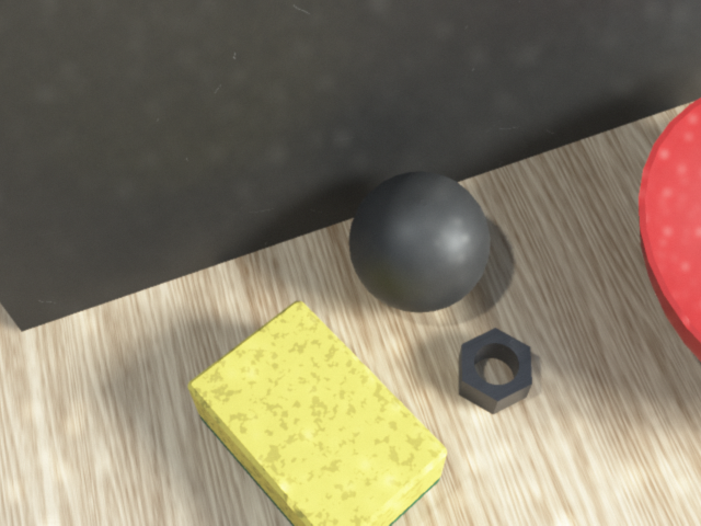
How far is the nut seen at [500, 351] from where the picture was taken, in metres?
0.419m.

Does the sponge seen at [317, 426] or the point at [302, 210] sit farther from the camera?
The point at [302, 210].

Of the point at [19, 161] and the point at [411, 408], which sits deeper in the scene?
The point at [411, 408].

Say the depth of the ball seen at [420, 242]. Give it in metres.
0.388m.

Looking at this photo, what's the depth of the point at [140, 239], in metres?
0.412m.

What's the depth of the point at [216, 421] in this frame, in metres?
0.374m.

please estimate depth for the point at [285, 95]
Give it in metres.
0.369m.

